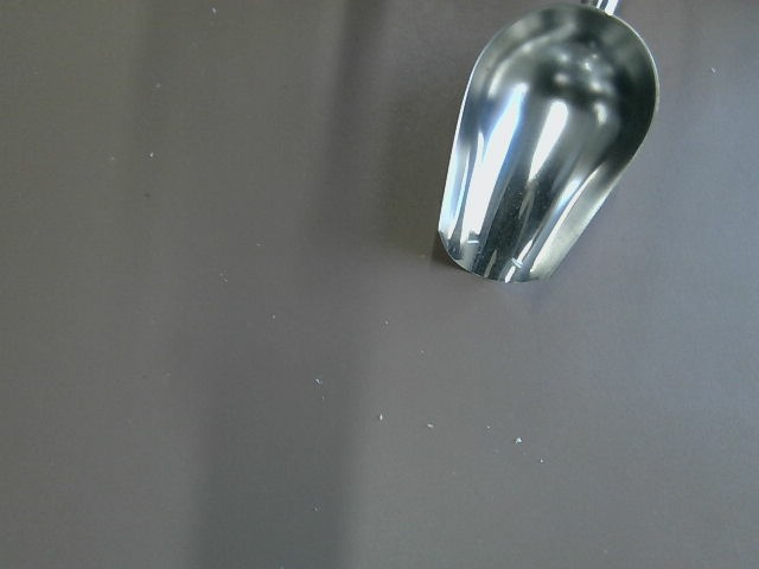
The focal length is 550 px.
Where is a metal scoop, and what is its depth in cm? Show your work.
Location: (547, 141)
Opposite edges: (460, 109), (626, 164)
Apparent size = √((626 − 460)² + (164 − 109)²) = 175 px
Physical size ≈ 9.2 cm
Depth = focal length × physical size / apparent size = 550 × 9.2 / 175 = 28.9 cm
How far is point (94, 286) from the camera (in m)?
0.328
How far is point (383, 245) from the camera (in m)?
0.323
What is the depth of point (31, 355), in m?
0.328
